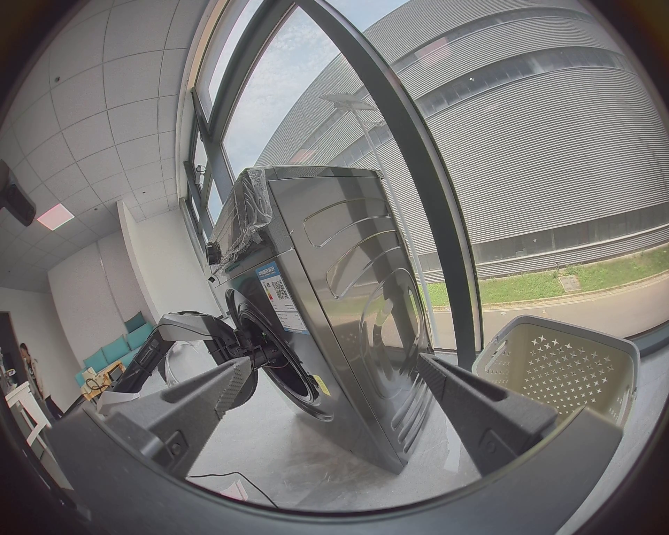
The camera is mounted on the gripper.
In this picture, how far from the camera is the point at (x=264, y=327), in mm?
389

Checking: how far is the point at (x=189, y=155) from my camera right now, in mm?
2243

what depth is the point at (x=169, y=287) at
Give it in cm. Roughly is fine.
319

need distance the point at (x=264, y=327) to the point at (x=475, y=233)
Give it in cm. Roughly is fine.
67

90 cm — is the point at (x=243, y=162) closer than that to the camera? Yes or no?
no

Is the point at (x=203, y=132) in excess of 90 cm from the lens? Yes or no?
yes

